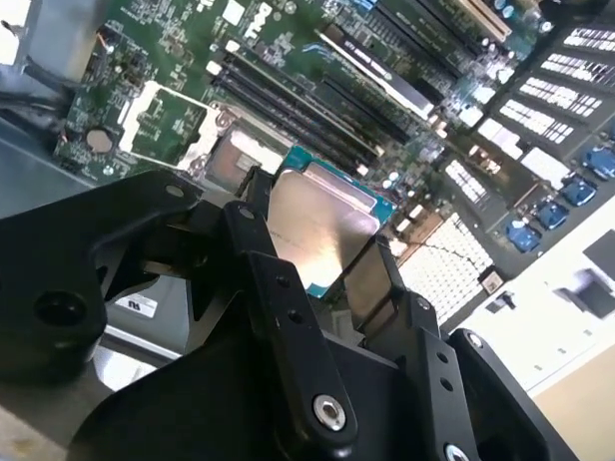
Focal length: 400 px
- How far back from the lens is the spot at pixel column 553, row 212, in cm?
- 24.8 cm.
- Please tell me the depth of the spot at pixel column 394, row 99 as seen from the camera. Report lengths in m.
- 0.255 m.
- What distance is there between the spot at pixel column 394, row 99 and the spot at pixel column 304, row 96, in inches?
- 3.6 in.
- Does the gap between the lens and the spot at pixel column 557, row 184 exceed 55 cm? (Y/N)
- N.
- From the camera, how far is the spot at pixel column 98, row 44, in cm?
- 29.6 cm.
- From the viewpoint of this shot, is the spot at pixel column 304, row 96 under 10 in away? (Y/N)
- N.
